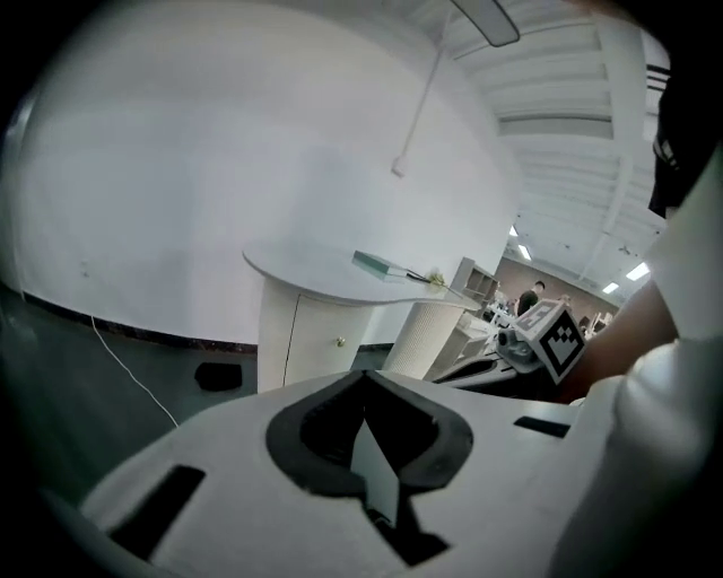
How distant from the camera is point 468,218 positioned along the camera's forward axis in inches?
53.75

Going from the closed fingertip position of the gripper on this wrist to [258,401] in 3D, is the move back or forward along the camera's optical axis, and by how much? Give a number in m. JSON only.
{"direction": "back", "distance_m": 0.047}

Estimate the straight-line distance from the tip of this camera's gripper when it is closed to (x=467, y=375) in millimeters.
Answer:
190

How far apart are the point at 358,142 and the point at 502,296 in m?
4.57

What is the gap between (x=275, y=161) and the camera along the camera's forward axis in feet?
2.11

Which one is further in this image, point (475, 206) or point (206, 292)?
point (475, 206)

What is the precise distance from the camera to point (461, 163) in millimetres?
1090

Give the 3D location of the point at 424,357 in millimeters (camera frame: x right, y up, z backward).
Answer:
(415, -464, -1046)

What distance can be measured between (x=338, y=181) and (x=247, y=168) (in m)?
0.45

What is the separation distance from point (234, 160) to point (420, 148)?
1081mm

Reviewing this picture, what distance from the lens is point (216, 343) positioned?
837 millimetres

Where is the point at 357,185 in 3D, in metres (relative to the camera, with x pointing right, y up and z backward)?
(-0.021, 0.561, -0.860)

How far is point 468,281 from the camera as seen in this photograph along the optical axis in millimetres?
1732

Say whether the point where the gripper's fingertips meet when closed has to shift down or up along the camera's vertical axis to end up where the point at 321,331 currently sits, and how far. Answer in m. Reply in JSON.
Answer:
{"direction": "down", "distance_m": 0.070}

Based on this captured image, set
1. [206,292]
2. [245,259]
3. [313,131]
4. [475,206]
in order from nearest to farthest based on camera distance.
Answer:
1. [245,259]
2. [313,131]
3. [206,292]
4. [475,206]

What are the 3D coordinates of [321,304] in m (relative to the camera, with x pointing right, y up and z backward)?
(-0.103, -0.044, -0.433)

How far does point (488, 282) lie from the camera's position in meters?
1.79

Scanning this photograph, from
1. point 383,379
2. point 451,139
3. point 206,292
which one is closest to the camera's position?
point 383,379

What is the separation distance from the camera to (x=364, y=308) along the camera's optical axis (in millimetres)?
509

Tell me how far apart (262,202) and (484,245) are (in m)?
2.09

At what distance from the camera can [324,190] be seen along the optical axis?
80.0 centimetres

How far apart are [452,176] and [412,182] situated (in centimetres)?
42.8

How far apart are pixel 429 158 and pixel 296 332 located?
4.305 ft

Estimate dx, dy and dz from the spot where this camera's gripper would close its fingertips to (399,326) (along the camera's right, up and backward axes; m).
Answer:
(0.341, -0.311, -1.418)

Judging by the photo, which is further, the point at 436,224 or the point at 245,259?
the point at 436,224

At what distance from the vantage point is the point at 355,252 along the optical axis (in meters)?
0.93
